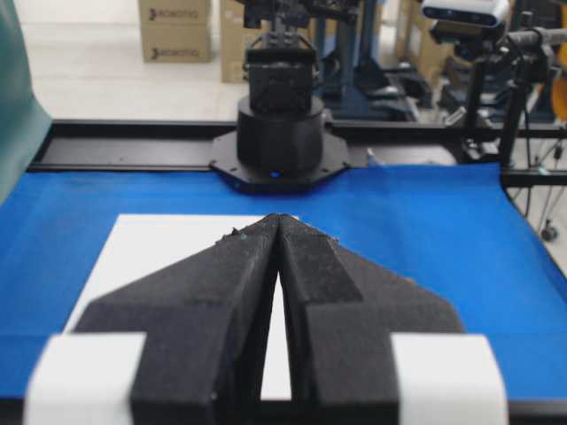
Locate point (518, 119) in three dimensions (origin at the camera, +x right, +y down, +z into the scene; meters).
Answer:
(0.376, -0.138, 0.865)

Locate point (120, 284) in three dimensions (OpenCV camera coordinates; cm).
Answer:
(-3.5, 1.7, 12.9)

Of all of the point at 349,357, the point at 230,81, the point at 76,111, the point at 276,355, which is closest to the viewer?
the point at 349,357

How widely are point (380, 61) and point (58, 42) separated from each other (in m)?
2.64

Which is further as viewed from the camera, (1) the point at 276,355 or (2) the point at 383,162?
(2) the point at 383,162

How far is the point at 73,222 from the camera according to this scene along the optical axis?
696 mm

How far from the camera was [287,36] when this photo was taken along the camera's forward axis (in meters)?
0.73

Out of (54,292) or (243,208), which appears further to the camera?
(243,208)

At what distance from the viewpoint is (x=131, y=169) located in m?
0.82

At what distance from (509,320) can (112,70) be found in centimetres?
424.9

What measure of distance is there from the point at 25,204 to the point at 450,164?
616 mm

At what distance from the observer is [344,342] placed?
0.06 metres

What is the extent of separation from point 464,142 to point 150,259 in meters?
0.86

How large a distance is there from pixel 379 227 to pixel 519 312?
0.61 meters

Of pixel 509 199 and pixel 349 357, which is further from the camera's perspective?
pixel 509 199

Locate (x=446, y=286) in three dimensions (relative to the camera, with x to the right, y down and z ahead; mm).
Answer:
(37, 16, 120)

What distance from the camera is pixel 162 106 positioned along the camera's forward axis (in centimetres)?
344.5

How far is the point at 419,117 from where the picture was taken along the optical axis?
10.997 ft

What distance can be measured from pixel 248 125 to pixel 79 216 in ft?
0.82

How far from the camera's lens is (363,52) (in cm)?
367.2

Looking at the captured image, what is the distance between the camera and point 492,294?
0.10m

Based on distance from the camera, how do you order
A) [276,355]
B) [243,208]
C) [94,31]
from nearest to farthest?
[276,355]
[243,208]
[94,31]

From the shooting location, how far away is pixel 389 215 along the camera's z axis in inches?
28.41
